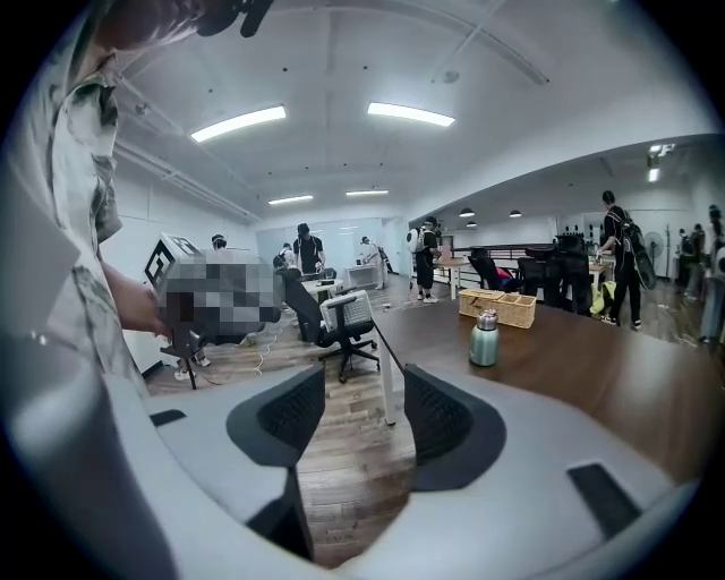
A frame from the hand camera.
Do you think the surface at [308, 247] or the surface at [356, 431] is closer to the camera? The surface at [356, 431].
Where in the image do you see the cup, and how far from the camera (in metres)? [484, 338], 0.38 meters
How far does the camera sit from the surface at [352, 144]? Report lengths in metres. 3.67 meters.
